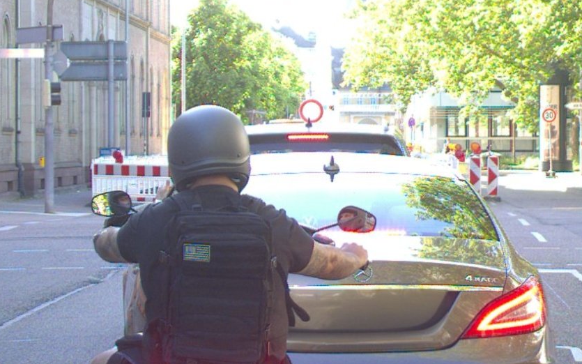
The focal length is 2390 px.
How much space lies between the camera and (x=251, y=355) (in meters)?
7.10

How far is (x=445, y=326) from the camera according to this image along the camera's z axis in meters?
9.60

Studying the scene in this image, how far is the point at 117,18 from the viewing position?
74.3m

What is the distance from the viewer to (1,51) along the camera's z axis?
55335mm

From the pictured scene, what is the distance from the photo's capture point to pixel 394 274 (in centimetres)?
966

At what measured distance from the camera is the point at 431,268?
9.82m

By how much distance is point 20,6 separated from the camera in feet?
190

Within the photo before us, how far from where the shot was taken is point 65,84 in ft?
210

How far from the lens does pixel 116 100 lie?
74.1 meters
